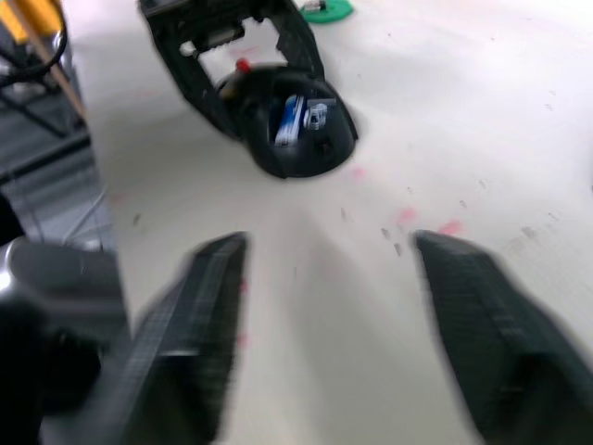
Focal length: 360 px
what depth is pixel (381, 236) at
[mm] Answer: 158 mm
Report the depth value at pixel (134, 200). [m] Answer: 0.195 m
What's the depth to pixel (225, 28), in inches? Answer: 8.8 in
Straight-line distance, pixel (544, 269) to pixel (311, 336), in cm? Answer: 9.3 cm
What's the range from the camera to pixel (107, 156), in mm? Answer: 226 mm
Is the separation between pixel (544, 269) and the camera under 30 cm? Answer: yes
